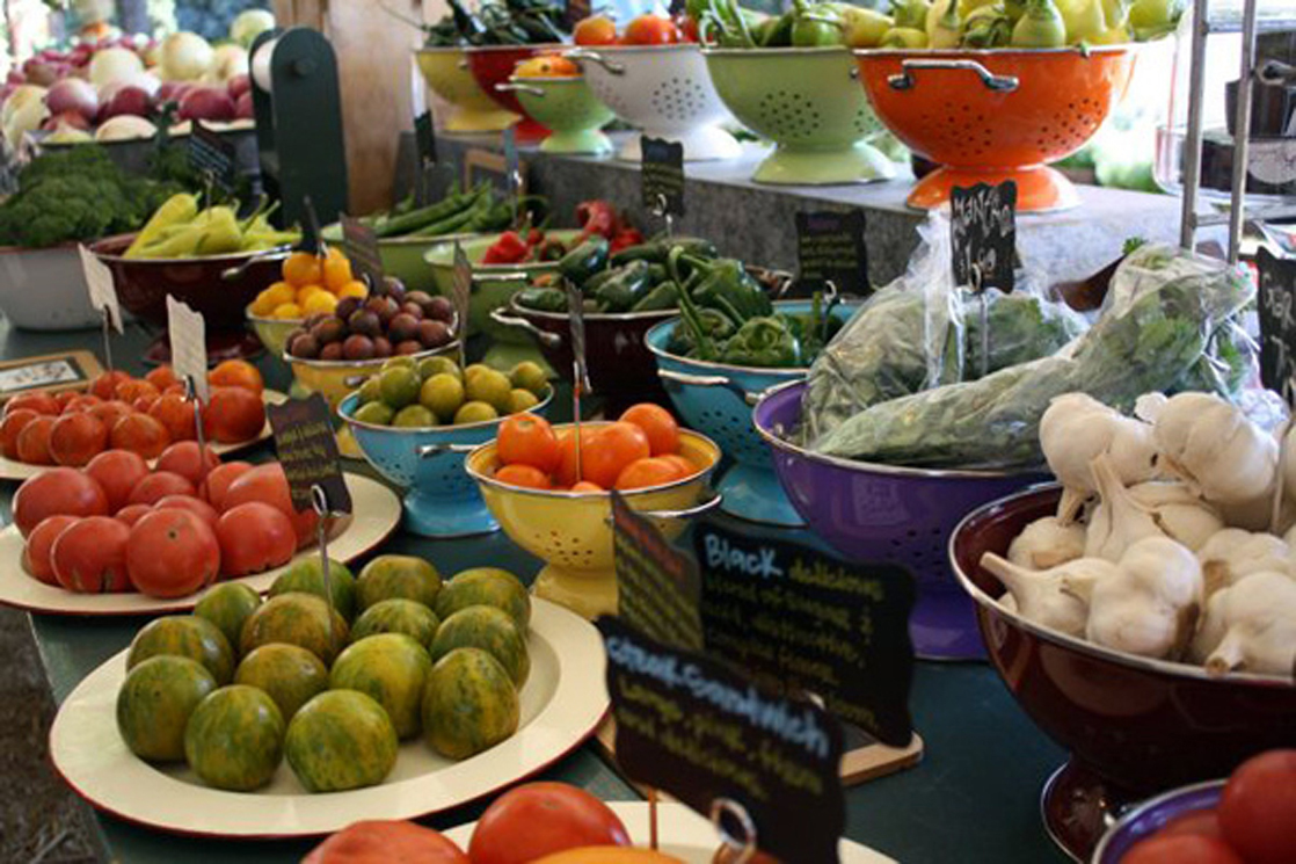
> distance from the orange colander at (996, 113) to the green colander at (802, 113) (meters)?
0.40
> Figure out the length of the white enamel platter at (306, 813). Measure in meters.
0.38
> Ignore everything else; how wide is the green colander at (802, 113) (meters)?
0.23
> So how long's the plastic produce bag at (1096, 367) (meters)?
0.35
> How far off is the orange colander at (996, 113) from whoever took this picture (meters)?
2.03
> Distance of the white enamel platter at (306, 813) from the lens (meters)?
1.51
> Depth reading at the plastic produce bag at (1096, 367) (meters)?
1.67
